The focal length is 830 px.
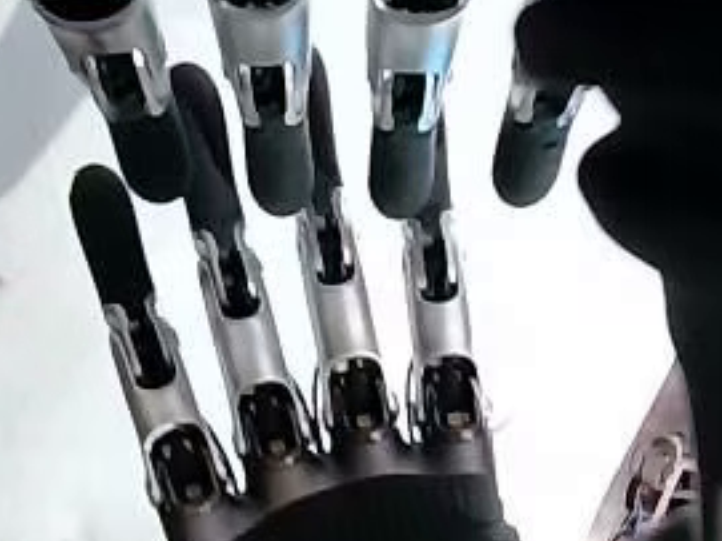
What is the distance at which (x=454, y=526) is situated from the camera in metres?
0.197

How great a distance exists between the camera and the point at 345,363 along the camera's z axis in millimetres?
210

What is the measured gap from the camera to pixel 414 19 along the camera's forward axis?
0.550 ft

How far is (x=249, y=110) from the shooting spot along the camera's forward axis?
0.585 ft

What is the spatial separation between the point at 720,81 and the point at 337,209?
136 millimetres

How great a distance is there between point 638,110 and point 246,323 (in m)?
0.135

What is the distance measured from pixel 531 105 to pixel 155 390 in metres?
0.108

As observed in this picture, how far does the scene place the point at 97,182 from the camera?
19.6cm

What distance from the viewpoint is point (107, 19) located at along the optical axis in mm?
141

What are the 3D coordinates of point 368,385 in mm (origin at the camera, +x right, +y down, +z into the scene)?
(2, 29, 209)

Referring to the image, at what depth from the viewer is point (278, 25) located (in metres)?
0.161

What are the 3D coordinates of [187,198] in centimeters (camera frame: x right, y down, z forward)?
(-4.0, -1.6, 19.5)

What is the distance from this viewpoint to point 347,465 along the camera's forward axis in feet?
0.661

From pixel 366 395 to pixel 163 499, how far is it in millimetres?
57

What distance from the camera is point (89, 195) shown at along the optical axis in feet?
0.641

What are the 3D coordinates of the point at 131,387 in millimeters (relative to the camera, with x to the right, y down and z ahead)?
(-57, 29, 202)
